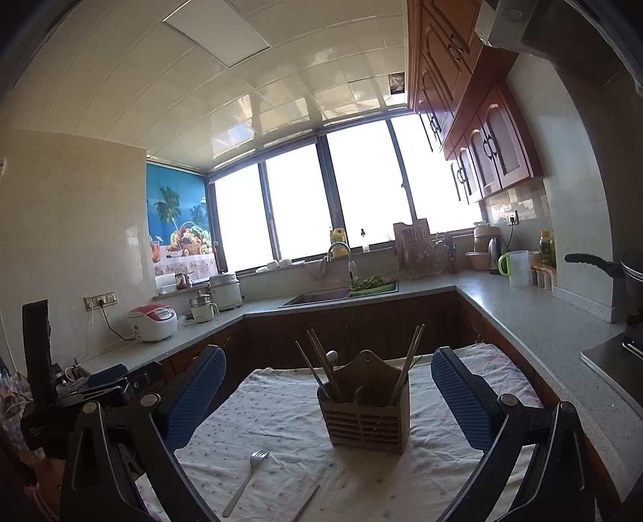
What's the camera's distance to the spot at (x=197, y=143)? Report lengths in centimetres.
About 176.1 centimetres from the camera.
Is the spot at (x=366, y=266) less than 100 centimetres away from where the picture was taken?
No.
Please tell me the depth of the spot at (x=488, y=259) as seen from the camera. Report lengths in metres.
About 1.368 metres.
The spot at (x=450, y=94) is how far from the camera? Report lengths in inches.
Roughly 35.1 inches from the viewpoint.
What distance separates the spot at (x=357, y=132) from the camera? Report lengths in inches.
Somewhere near 80.3 inches.
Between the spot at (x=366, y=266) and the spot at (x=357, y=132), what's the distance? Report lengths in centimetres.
Around 127.4 centimetres, point to point.
